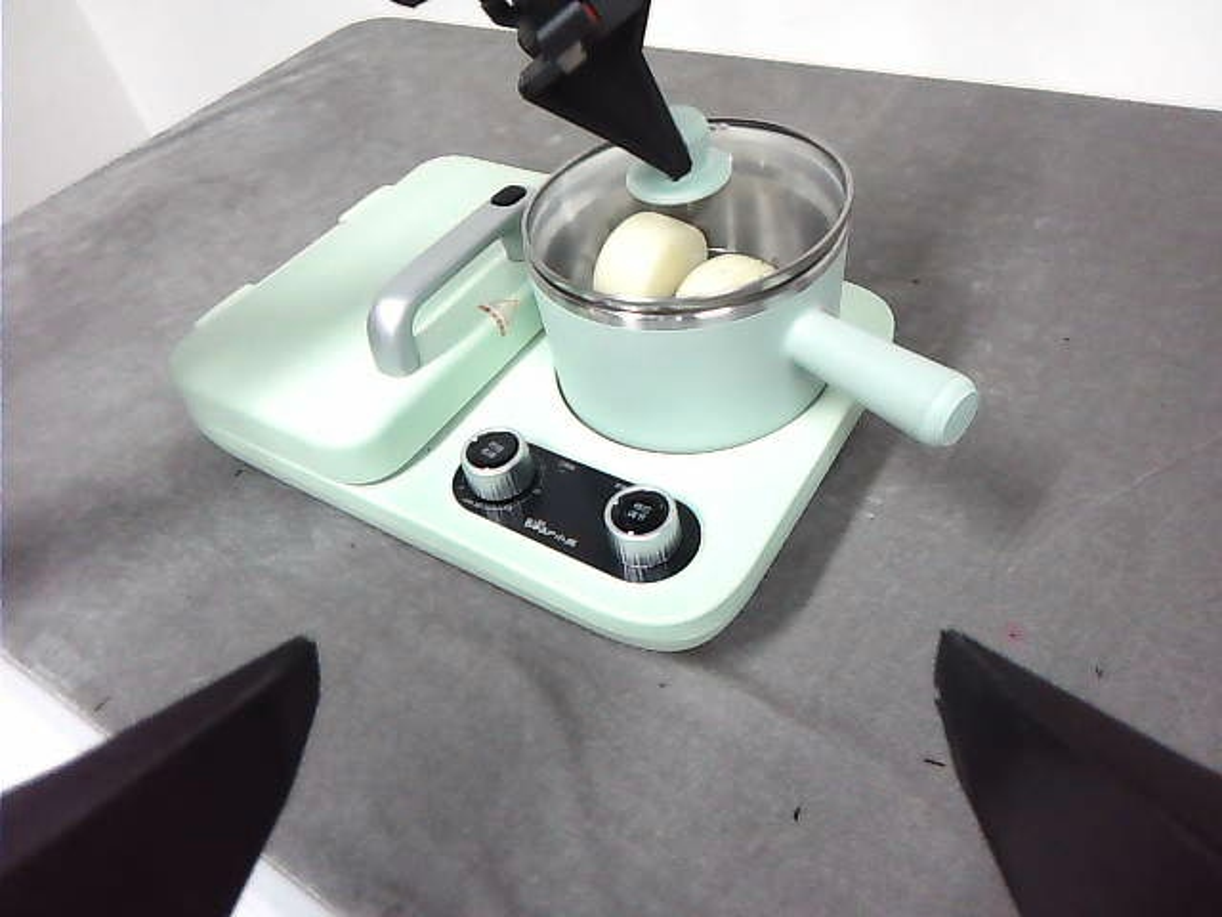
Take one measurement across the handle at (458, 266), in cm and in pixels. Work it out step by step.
Physical size ≈ 12.3 cm
Edge pixels: (374, 356), (525, 196)
Size in the image = √((525 − 374)² + (356 − 196)²) = 220 px
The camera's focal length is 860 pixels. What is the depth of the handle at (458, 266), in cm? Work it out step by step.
Distance from the camera = focal length × physical size ÷ size in the image = 860 × 12.3 ÷ 220 = 48.1 cm
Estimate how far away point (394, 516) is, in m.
0.431
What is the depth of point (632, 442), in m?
0.430
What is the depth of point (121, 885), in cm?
8.3
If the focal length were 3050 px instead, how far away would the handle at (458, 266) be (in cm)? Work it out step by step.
Distance from the camera = focal length × physical size ÷ size in the image = 3050 × 12.3 ÷ 220 = 170.5 cm
